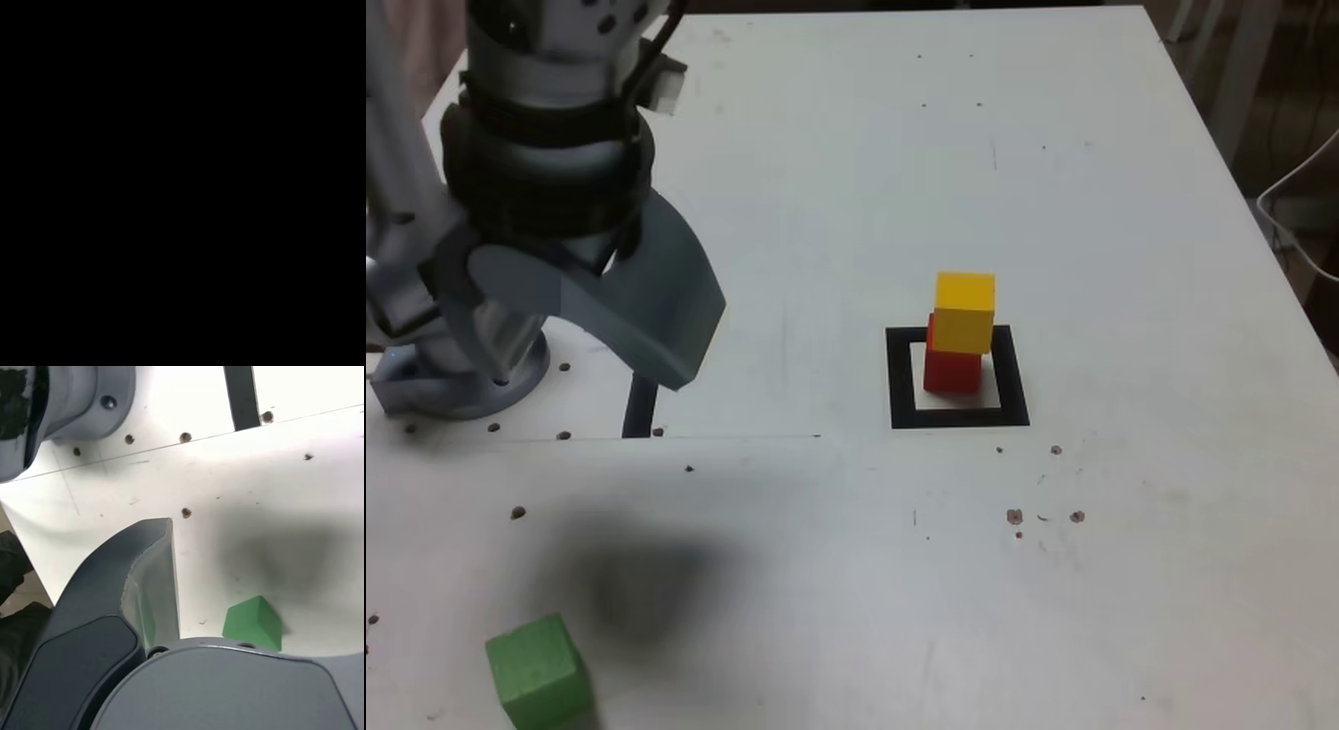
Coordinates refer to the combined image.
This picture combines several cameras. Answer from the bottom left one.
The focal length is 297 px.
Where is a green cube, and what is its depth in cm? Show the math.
Pixel: (253, 621)
Edges: (227, 612), (282, 627)
Size in the image = sqrt((282 - 227)^2 + (627 - 612)^2) = 57 px
Real size: about 5.6 cm
Depth = focal length * real size / size in the image = 297 * 5.6 / 57 = 29.2 cm
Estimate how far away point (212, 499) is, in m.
0.26
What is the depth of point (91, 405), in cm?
23.1
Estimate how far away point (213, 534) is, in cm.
28.0
